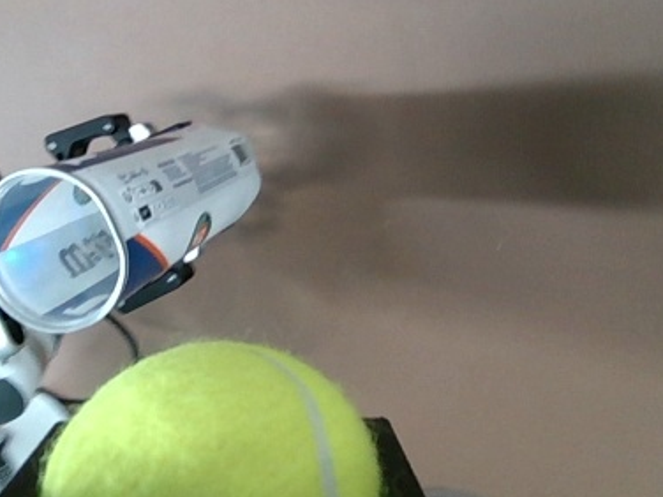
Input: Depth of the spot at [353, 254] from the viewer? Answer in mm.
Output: 560 millimetres
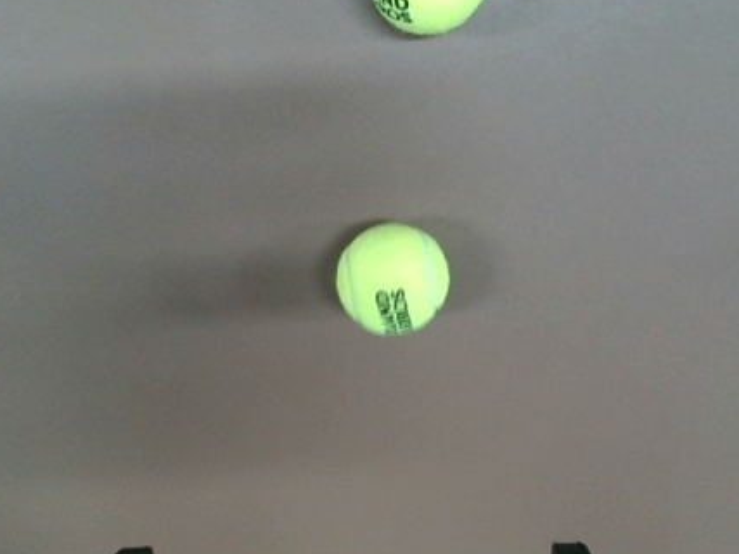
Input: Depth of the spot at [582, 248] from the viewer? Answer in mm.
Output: 433 millimetres
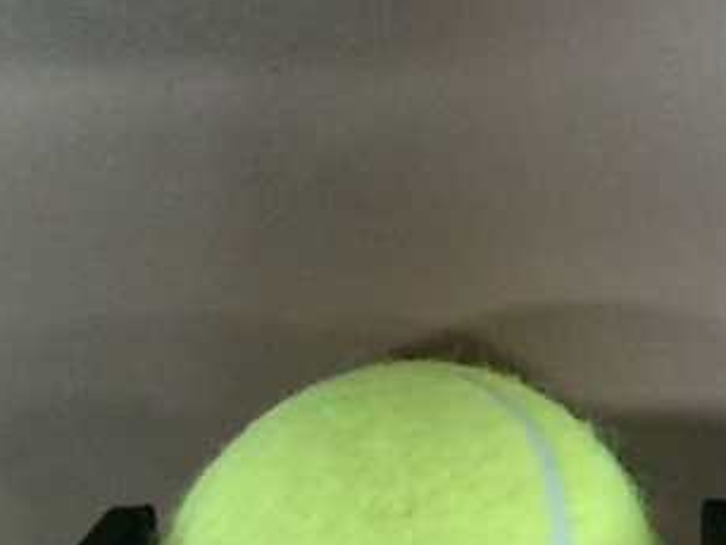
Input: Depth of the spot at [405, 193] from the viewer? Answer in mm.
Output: 132 millimetres
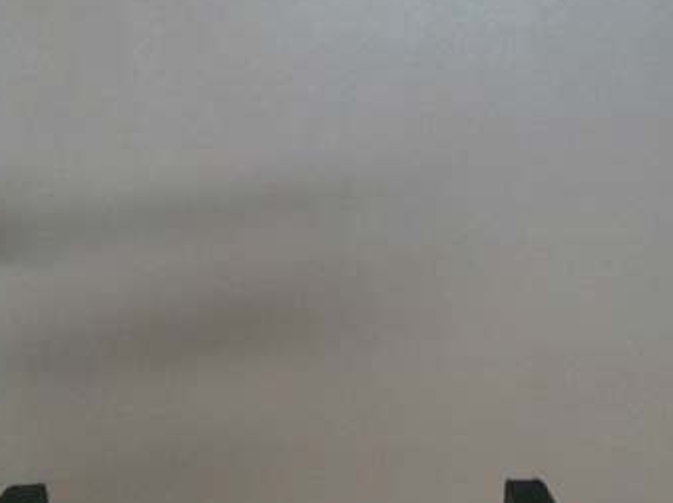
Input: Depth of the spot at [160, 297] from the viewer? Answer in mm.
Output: 625 millimetres
